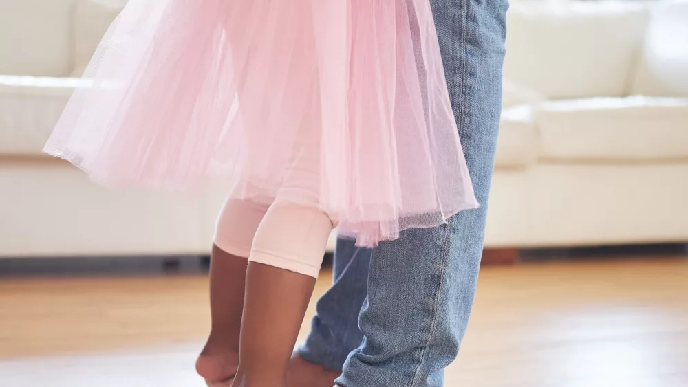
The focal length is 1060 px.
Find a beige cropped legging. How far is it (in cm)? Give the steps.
Pixel: (275, 234)
Edge pixels: (217, 223), (326, 244)
Size in pixels = √((326 − 217)² + (244 − 223)²) = 111 px
Actual size ≈ 16.0 cm
Depth = focal length × actual size ÷ size in pixels = 1060 × 16.0 ÷ 111 = 152.8 cm
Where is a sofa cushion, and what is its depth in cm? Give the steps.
Pixel: (517, 138)
Edge pixels: (513, 167), (521, 106)
Size in pixels = √((521 − 513)² + (167 − 106)²) = 62 px
Actual size ≈ 16.4 cm
Depth = focal length × actual size ÷ size in pixels = 1060 × 16.4 ÷ 62 = 280.4 cm
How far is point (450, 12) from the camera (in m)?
1.593
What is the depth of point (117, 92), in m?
1.606
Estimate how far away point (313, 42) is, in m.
1.530
